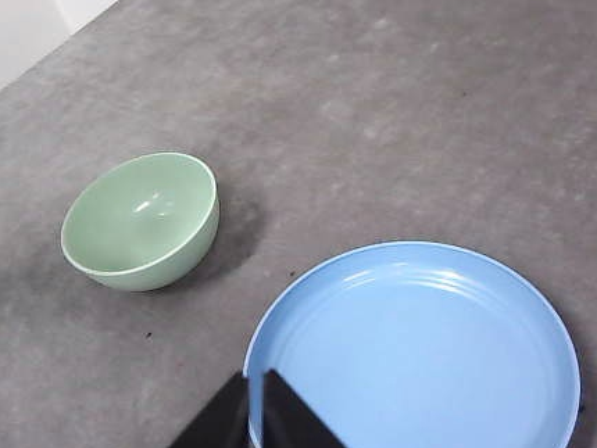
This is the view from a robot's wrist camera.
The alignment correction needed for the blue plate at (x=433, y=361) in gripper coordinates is 117 millimetres right and 147 millimetres down.
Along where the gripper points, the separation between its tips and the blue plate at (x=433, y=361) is 246 millimetres.
